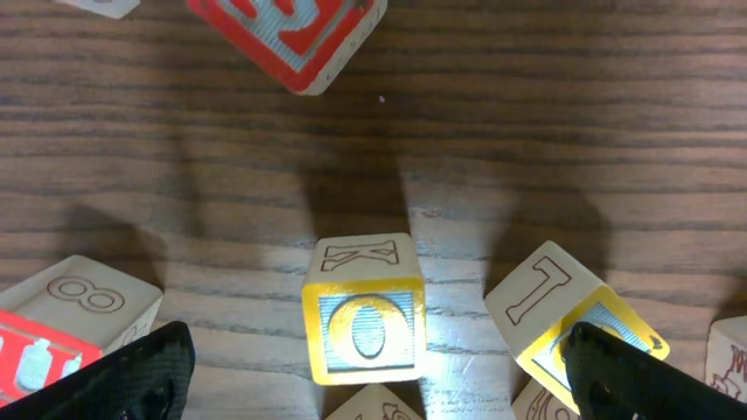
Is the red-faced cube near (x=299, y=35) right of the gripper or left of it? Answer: left
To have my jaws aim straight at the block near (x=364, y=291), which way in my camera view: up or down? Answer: up
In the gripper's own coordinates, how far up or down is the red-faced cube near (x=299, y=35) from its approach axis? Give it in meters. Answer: up: 0.070 metres
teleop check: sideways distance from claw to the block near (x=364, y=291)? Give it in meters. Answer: left: 0.002 metres
